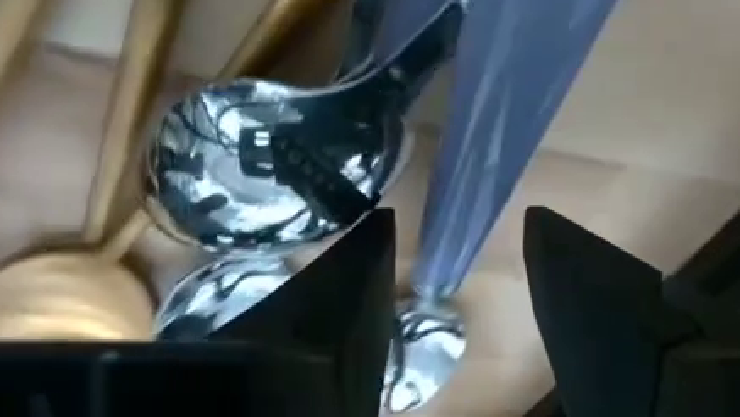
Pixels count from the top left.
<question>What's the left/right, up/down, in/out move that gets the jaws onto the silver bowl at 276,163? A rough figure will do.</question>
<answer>Left 3 centimeters, up 2 centimeters, back 2 centimeters</answer>
